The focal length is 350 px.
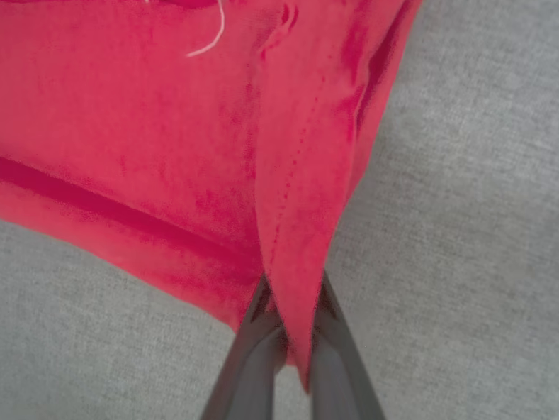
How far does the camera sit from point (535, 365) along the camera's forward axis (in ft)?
0.402

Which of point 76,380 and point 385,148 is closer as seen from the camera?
point 385,148

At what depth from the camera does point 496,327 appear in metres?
0.123

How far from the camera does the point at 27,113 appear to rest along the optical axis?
0.419 feet

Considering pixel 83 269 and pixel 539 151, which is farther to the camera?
pixel 83 269

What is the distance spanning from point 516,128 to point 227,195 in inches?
3.89

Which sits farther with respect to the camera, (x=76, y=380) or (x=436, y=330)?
(x=76, y=380)

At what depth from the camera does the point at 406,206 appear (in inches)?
4.77

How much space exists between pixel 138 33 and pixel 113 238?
0.232ft

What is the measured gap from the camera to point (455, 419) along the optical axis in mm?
130

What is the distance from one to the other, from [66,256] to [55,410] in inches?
3.23

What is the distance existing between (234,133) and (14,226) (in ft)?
0.334

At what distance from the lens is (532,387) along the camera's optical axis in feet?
0.405

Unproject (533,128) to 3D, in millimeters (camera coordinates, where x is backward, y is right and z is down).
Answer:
(-114, 84, -27)

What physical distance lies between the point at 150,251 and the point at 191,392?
0.213 feet

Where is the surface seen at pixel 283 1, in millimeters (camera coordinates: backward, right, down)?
(-106, 1, -64)

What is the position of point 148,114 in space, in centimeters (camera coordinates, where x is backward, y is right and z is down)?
(-12.1, -4.5, -3.3)

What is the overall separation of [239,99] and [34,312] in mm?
129

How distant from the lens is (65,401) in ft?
0.537

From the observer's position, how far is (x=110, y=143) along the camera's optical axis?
12.5cm

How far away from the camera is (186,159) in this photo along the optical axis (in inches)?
4.78
